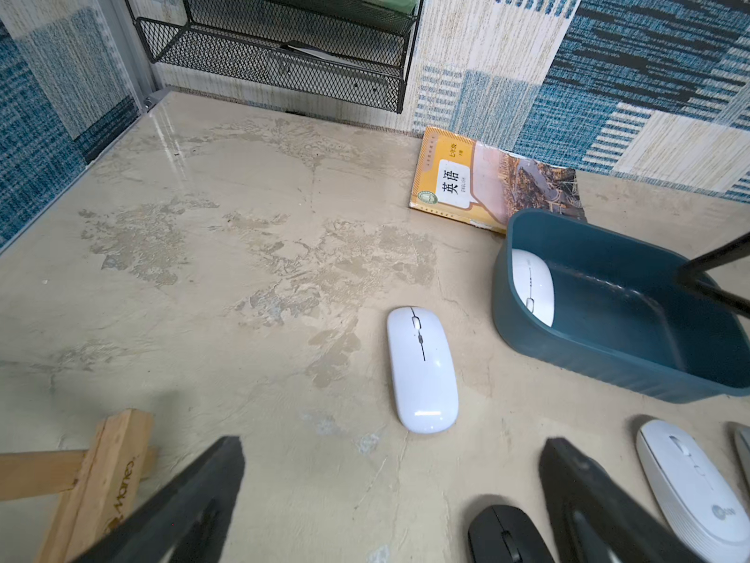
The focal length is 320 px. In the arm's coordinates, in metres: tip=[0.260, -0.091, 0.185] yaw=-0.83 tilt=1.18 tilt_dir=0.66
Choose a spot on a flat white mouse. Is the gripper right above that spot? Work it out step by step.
Flat white mouse: at (423, 369)
Going straight down, the gripper lands at: (349, 513)
Error right in the picture ≈ 0.052 m
Error up in the picture ≈ 0.091 m
Picture right, in the arm's axes = (cos(yaw), sin(yaw)) = (cos(-0.83), sin(-0.83)) = (0.675, -0.738)
Picture up, in the arm's axes = (-sin(yaw), cos(yaw)) = (0.738, 0.675)
Move = error right · picture right + error up · picture up = 0.052 · (0.675, -0.738) + 0.091 · (0.738, 0.675) = (0.102, 0.023) m
New position = tip + move = (0.260, -0.091) + (0.102, 0.023) = (0.362, -0.068) m
Distance to move = √(0.102² + 0.023²) = 0.105 m
Lined up (within 0.02 m)? 0.105 ≥ 0.02, so no
